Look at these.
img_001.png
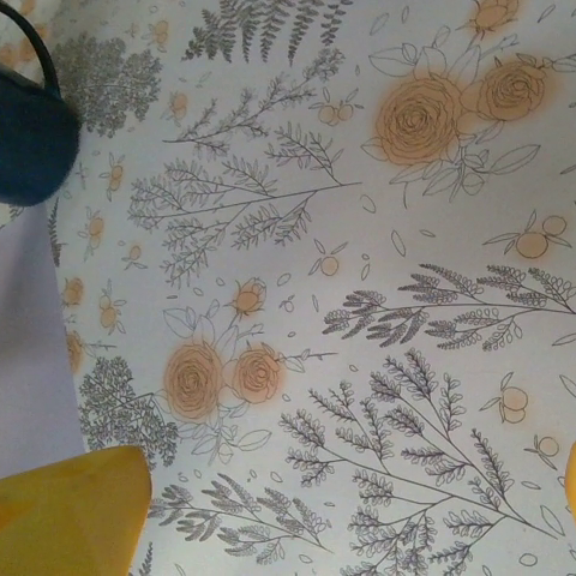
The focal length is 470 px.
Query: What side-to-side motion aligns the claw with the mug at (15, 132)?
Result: left by 20.2cm
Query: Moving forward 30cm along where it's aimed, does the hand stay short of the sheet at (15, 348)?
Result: no
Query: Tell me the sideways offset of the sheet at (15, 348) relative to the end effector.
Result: left by 23.1cm
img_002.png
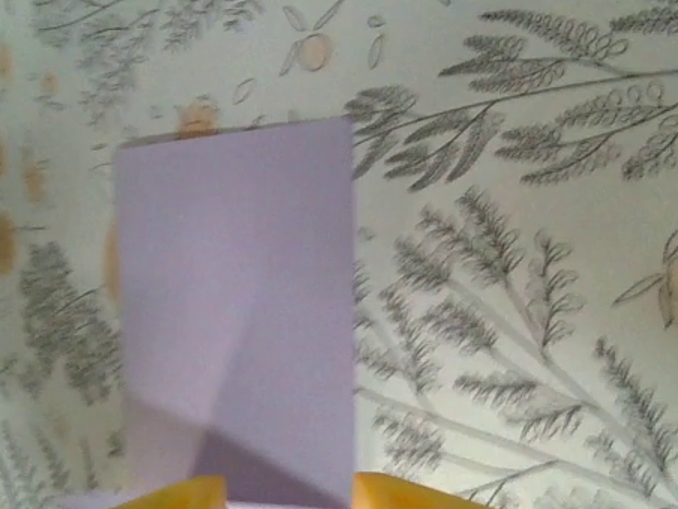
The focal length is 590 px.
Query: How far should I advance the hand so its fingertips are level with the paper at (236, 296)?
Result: roughly 8.8cm
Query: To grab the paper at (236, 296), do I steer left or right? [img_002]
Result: left
